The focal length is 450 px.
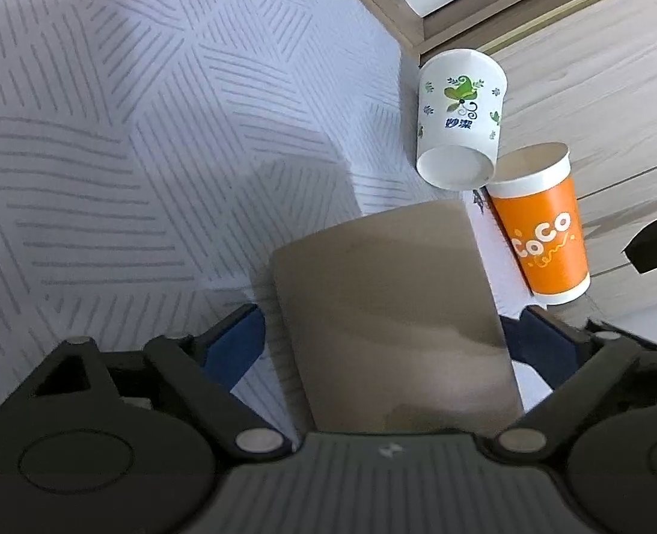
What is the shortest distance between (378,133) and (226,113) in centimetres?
11.8

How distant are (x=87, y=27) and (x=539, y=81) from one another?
610 millimetres

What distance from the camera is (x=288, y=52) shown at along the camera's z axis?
22.4 cm

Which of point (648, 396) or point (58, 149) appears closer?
point (648, 396)

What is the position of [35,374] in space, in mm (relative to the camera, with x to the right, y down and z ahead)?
(-64, 25, 81)

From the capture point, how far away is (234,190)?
175 millimetres

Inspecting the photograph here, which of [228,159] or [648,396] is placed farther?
[228,159]

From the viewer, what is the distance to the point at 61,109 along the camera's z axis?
0.123m

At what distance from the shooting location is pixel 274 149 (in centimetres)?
19.8

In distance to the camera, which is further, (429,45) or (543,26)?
(429,45)

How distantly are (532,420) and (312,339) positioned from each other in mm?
94

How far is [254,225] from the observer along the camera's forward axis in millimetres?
179

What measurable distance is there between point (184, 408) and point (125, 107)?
0.115 metres

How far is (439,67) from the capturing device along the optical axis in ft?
0.928

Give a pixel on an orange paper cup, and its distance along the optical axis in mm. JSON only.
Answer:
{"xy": [542, 226], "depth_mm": 341}

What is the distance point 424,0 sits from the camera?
1.969ft

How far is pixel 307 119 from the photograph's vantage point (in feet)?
0.725

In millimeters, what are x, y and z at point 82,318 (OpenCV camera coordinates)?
(-73, 17, 118)
